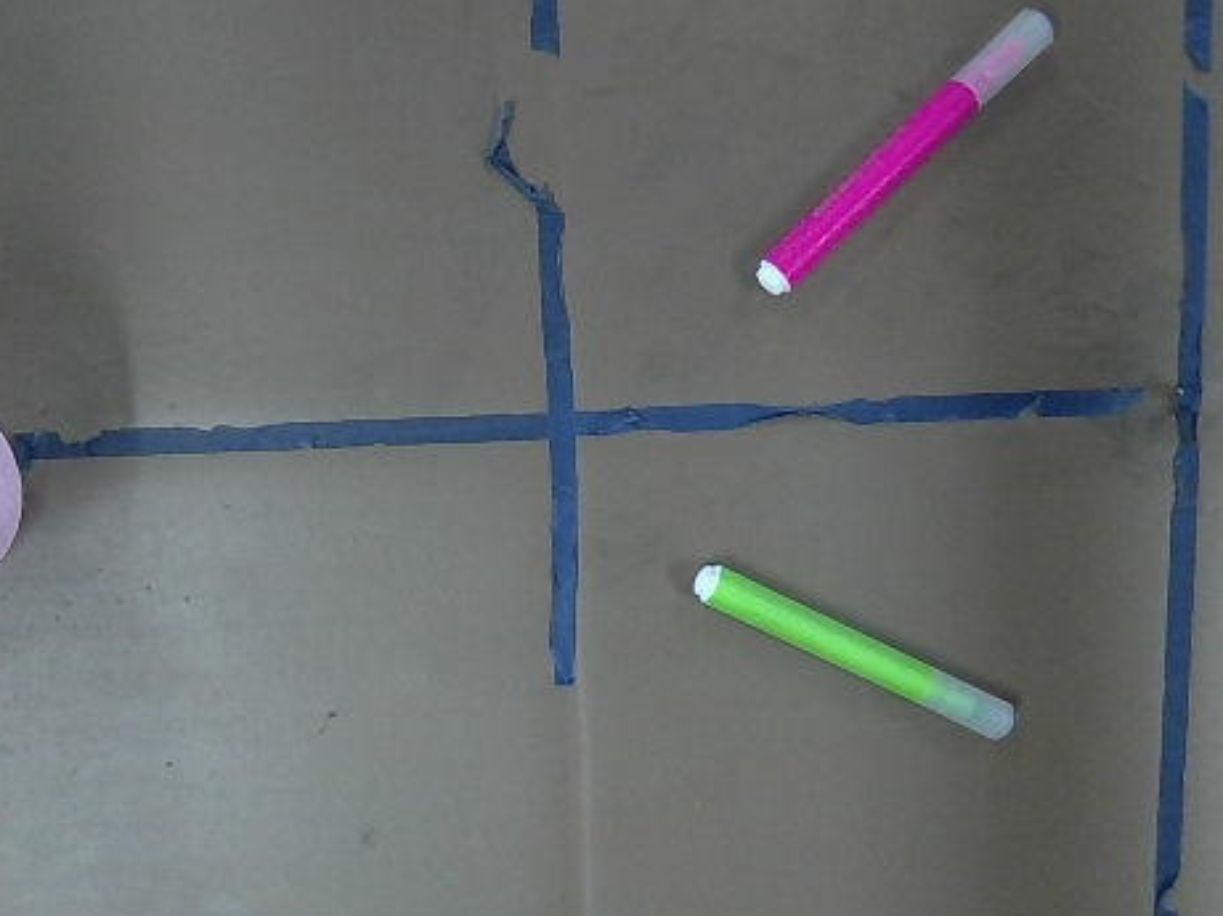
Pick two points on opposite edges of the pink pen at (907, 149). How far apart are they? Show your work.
Physical size ≈ 13.5 cm
Edge pixels: (765, 285), (1046, 18)
Size in pixels = √((1046 - 765)² + (285 - 18)²) = 388 px
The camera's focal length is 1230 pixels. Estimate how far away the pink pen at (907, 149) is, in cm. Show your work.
Depth = focal length × physical size / size in pixels = 1230 × 13.5 / 388 = 42.8 cm
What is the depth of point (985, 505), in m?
0.468
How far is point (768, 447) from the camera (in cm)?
46.5
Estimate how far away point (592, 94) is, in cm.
44.6
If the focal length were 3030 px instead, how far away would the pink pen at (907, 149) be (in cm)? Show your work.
Depth = focal length × physical size / size in pixels = 3030 × 13.5 / 388 = 105.4 cm
